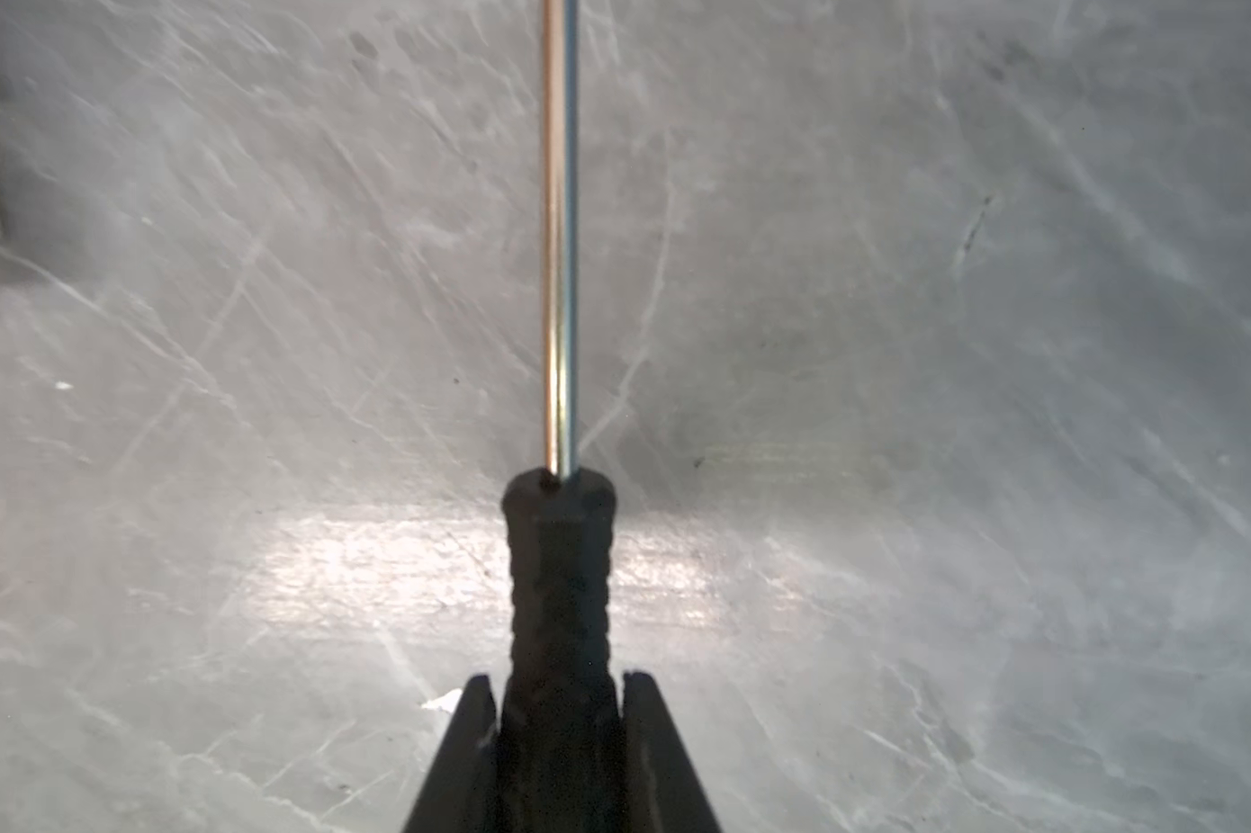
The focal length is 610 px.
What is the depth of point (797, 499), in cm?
15.3
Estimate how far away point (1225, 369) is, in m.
0.143
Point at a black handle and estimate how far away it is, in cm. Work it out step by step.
Location: (561, 734)
Opposite edges: (505, 694), (615, 692)
Size in pixels = √((615 - 505)² + (694 - 692)²) = 110 px
Real size ≈ 1.6 cm
Depth = focal length · real size / size in pixels = 610 · 1.6 / 110 = 8.9 cm
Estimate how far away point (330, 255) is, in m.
0.152
